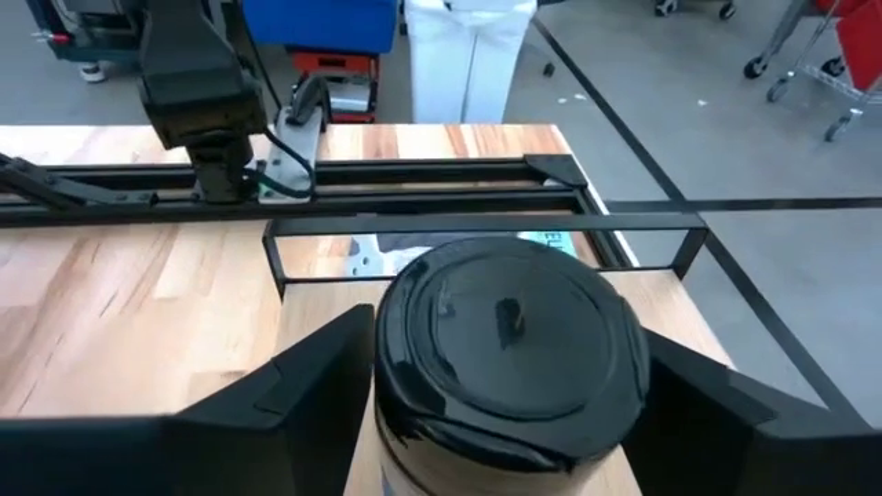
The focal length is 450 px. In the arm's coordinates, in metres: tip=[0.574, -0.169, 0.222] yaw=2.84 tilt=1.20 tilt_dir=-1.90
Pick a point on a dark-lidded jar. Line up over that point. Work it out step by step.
Dark-lidded jar: pixel (503, 349)
Spot straight below the gripper: (487, 327)
Error right in the picture ≈ -0.003 m
Error up in the picture ≈ -0.025 m
Picture right, in the arm's axes = (cos(yaw), sin(yaw)) = (cos(2.84), sin(2.84)) = (-0.955, 0.297)
Picture up, in the arm's axes = (-sin(yaw), cos(yaw)) = (-0.297, -0.955)
Move = error right · picture right + error up · picture up = -0.003 · (-0.955, 0.297) + (-0.025) · (-0.297, -0.955) = (0.010, 0.023) m
Target = tip + move = (0.574, -0.169) + (0.010, 0.023) = (0.584, -0.146) m
Length of the move = √(0.010² + 0.023²) = 0.025 m
Lined up before the move (within 0.02 m)? 0.025 ≥ 0.02, so no
